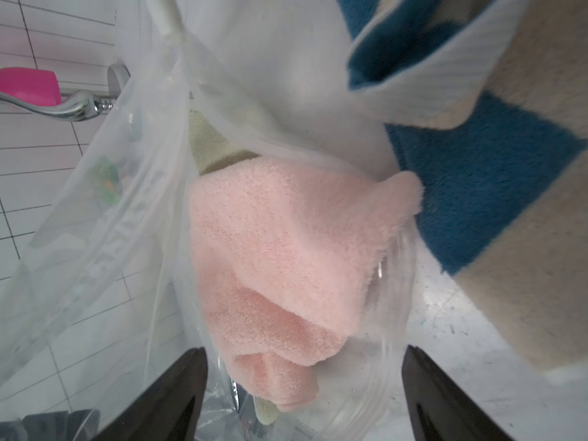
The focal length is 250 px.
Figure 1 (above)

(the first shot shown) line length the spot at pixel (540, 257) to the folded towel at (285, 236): 129 mm
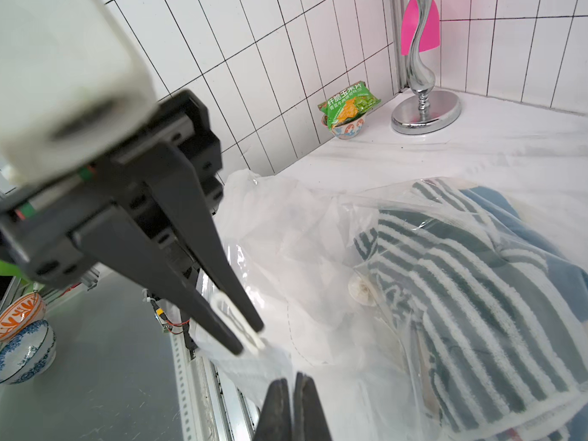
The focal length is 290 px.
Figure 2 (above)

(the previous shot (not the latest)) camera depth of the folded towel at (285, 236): 159 mm
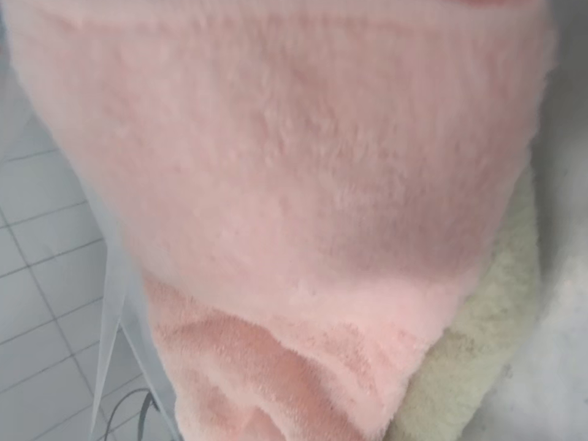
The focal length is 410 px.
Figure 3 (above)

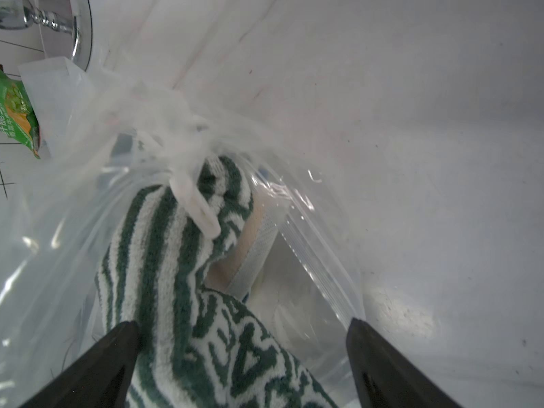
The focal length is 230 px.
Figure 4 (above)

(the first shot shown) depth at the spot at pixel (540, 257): 106 mm
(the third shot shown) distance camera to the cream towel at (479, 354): 116 mm
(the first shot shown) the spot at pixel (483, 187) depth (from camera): 114 mm
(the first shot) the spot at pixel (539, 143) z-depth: 96 mm
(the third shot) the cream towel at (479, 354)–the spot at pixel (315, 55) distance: 94 mm
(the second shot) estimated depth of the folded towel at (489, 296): 252 mm
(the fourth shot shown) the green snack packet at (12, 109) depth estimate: 344 mm
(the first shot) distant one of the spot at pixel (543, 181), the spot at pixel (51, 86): the spot at pixel (51, 86)
